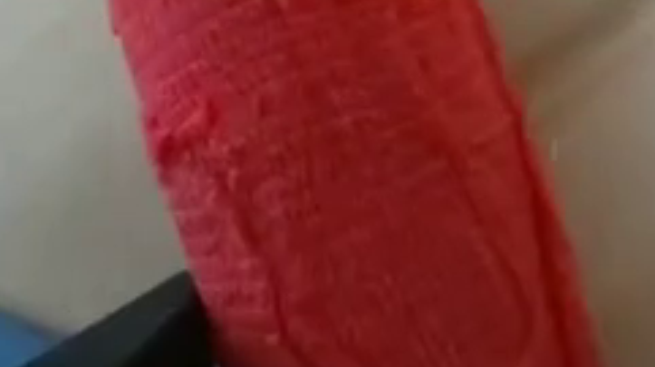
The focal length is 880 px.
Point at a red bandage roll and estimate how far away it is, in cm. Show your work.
Position in the image: (351, 205)
Edges: (210, 320), (555, 204)
Size in pixels = √((555 − 210)² + (320 − 204)²) = 364 px
True size ≈ 3.9 cm
Depth = focal length × true size / size in pixels = 880 × 3.9 / 364 = 9.4 cm
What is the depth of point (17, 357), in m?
0.122
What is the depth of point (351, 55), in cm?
8.8
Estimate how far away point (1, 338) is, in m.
0.126
